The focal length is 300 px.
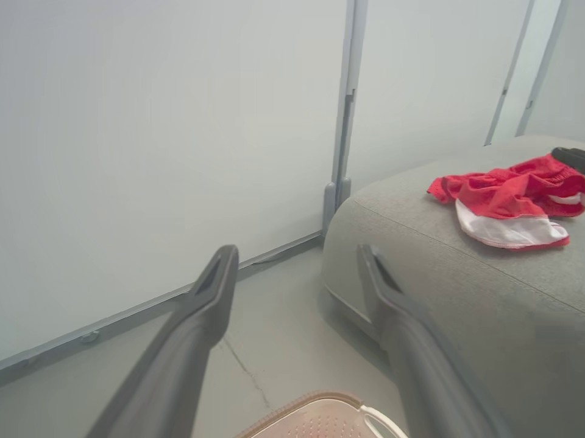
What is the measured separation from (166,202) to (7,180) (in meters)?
0.247

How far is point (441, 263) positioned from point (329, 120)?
51.5 cm

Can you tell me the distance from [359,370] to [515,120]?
51.79 inches

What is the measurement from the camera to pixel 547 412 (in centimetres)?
36.4

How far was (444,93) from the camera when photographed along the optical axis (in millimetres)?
1081

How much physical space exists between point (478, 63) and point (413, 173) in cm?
80.0

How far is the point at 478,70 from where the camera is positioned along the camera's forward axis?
3.725ft

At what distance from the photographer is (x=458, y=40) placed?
0.976 m

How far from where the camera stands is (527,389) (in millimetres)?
378

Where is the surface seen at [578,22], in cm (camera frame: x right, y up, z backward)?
(101.2, 69.7, -96.0)

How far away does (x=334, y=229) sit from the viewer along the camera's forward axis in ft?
2.076

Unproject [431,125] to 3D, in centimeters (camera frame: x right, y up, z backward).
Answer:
(53.2, 35.8, -112.6)

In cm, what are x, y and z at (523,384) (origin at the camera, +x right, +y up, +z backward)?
(30.5, -22.0, -38.1)

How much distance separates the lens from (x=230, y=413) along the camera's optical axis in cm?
55.0

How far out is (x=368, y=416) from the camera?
40.2cm

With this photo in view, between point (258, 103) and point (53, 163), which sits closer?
point (53, 163)

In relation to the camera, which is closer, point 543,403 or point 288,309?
point 543,403

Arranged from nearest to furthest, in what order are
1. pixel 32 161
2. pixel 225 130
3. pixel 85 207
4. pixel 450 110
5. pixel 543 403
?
pixel 543 403
pixel 32 161
pixel 85 207
pixel 225 130
pixel 450 110

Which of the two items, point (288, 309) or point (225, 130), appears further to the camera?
point (288, 309)

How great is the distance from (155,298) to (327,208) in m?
0.547

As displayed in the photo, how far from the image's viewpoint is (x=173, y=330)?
72mm

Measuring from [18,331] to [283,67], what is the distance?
733 mm

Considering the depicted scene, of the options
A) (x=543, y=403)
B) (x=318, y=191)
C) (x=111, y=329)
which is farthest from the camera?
(x=318, y=191)
